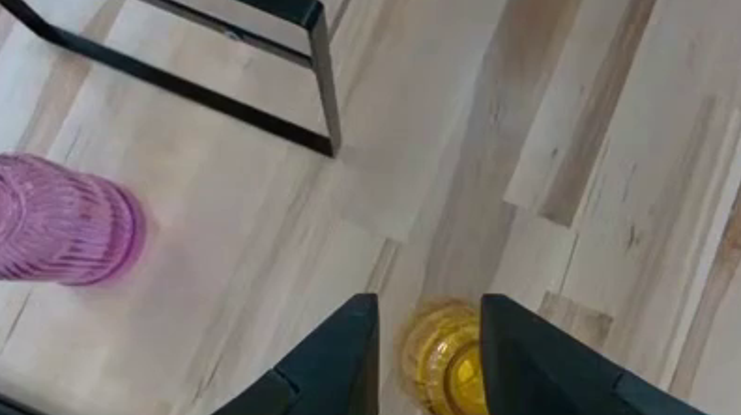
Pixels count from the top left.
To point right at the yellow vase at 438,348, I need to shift 15 millimetres right and 92 millimetres down.
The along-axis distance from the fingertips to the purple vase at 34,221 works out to 156 millimetres.
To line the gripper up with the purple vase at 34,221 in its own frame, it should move 167 millimetres left and 39 millimetres down.
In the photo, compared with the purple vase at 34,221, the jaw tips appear lower.
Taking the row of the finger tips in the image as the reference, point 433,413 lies below it.
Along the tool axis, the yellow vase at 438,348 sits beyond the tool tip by 137 millimetres.
